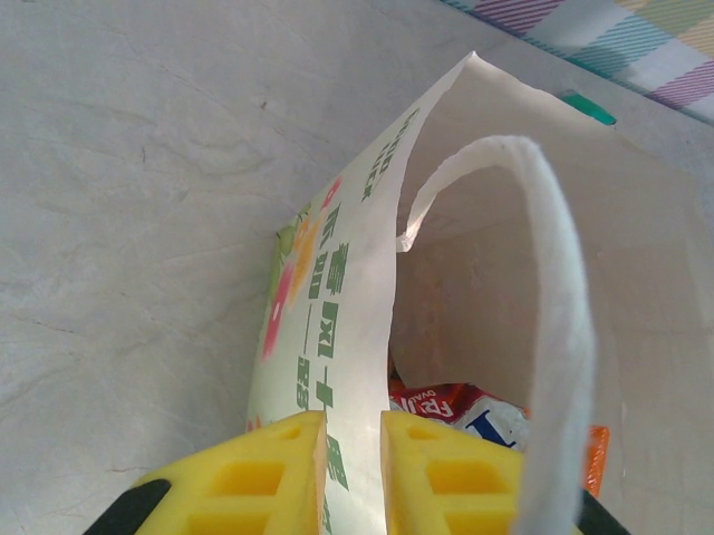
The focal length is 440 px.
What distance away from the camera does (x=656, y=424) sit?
0.20 metres

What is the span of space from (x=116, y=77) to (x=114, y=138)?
0.167 feet

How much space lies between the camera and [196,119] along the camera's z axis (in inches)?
14.29

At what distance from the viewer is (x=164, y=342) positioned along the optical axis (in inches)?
12.90

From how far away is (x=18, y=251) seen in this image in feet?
0.97

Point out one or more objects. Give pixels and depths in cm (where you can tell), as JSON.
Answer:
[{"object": "white cord handle", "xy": [563, 312]}, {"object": "paper bag", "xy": [357, 279], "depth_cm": 14.4}]

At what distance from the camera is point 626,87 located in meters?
0.66

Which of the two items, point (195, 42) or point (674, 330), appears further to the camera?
point (195, 42)

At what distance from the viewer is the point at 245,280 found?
361 mm

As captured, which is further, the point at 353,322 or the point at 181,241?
the point at 181,241

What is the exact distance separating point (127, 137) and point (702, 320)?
0.38 meters

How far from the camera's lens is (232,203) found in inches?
14.40

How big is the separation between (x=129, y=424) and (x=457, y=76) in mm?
308

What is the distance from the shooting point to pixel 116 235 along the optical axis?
0.32 meters

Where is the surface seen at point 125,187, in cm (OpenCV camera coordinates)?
(-17.2, -6.2, 33.2)

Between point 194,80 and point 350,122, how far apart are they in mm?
146

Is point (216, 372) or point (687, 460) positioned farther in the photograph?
point (216, 372)

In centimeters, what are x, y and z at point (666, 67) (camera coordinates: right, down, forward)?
(45.6, -29.1, 62.5)
